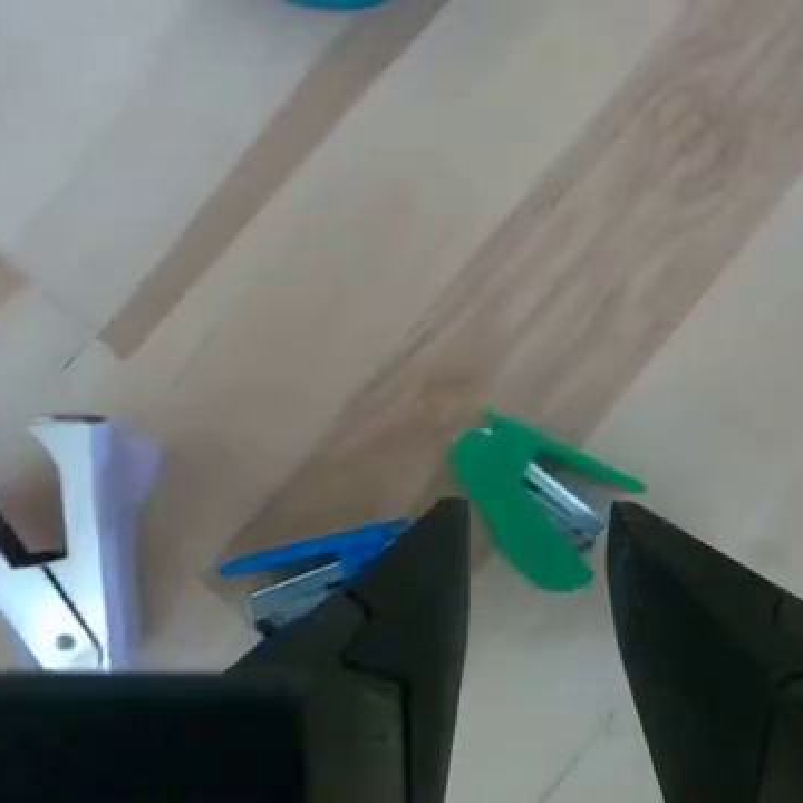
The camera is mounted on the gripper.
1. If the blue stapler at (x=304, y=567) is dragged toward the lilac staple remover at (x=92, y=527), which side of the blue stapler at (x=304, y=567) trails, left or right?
right
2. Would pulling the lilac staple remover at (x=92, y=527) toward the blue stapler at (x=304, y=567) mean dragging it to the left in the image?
no
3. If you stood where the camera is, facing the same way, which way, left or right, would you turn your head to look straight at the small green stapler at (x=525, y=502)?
right
